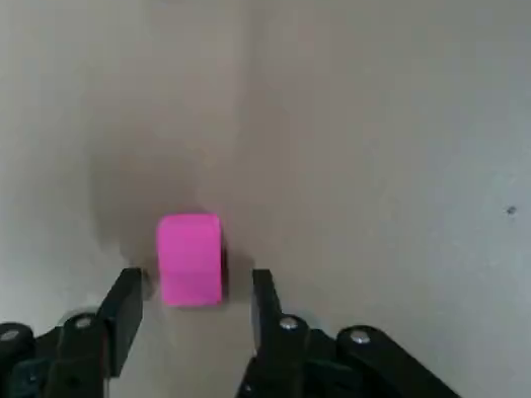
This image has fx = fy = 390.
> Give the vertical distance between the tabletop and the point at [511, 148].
approx. 0.000m
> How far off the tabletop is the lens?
approx. 0.150m
